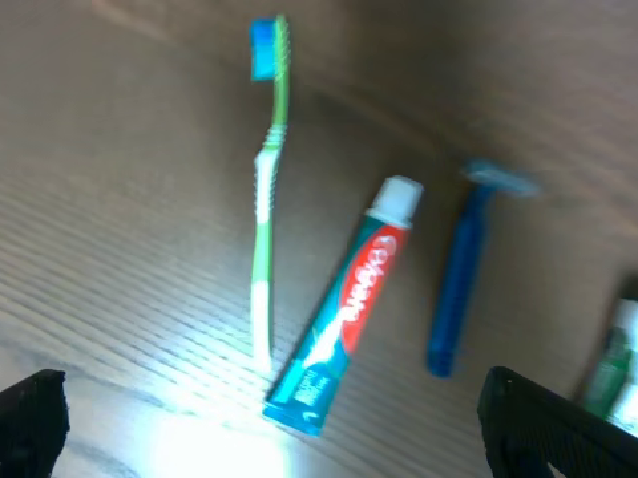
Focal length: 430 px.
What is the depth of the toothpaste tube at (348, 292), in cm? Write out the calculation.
Real size ~ 14.4 cm
Edges: (289, 425), (401, 177)
Size in the image = sqrt((401 - 289)**2 + (425 - 177)**2) = 272 px
Depth = focal length * real size / size in the image = 430 * 14.4 / 272 = 22.8 cm
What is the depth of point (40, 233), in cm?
24.1
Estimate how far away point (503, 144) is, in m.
0.23
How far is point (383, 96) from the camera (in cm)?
23.0
